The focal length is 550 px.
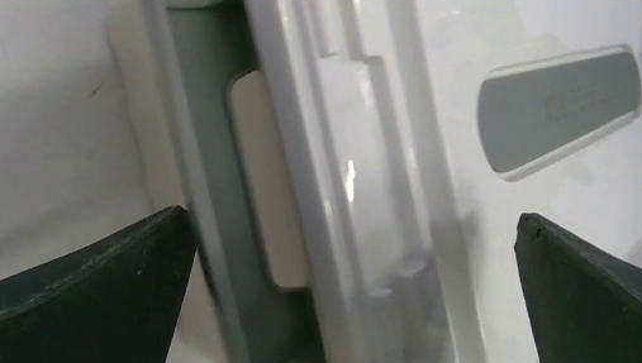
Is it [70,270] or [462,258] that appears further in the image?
[462,258]

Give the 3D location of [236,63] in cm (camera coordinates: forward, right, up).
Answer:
(13.6, -2.0, 2.9)

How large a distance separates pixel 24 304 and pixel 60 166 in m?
0.160

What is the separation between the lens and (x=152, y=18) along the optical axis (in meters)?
0.121

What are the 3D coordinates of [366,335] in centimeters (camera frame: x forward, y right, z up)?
(13.2, 1.1, -3.7)

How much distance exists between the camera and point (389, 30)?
0.459ft

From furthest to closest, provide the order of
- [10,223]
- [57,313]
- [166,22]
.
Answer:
[10,223] → [166,22] → [57,313]

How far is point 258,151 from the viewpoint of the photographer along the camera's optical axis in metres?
0.132

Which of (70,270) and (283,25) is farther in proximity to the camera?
(283,25)

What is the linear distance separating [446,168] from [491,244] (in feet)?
0.102

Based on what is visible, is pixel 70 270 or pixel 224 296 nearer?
pixel 70 270

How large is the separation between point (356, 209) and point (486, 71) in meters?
0.072

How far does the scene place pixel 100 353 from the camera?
0.344 ft

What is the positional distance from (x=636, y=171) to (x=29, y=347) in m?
0.269

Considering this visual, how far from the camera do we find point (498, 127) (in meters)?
0.171

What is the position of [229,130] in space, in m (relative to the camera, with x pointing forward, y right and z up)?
(0.132, -0.021, 0.012)

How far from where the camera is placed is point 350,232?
0.130 metres

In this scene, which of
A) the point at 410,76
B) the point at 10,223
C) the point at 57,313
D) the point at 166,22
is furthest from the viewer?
the point at 10,223

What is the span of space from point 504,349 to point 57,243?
0.176 metres

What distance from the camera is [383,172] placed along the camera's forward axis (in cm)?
13.7

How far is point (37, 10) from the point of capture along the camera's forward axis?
0.749ft

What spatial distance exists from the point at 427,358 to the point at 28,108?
0.181 m

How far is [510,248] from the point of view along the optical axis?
0.171 m
